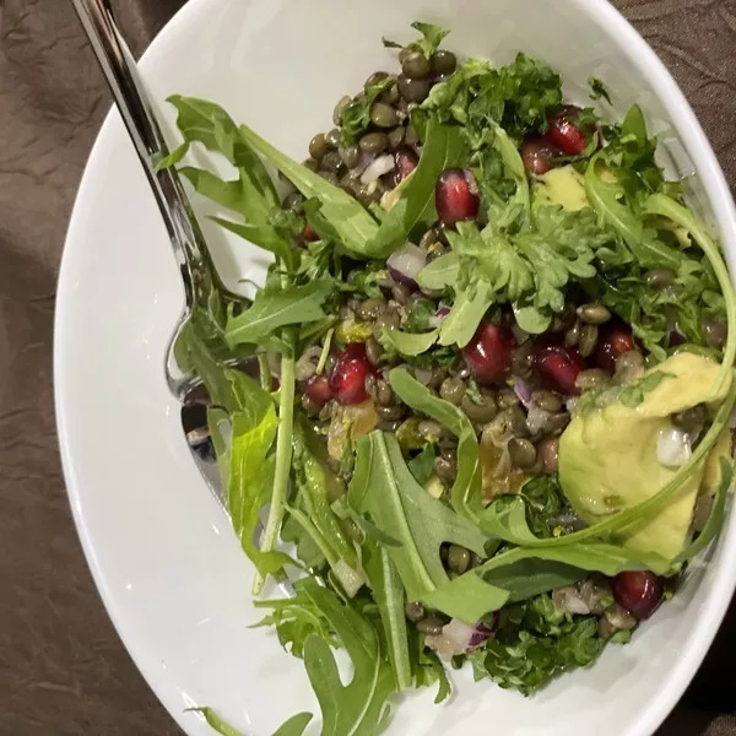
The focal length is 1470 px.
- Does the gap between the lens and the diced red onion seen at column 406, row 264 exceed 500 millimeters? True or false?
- False.
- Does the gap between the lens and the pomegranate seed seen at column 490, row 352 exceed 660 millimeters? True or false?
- False.
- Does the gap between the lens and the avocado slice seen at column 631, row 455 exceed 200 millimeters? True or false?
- True.
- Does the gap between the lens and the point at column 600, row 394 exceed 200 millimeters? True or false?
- True.
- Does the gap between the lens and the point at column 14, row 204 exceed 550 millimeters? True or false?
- False.
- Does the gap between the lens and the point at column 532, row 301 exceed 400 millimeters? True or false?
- False.
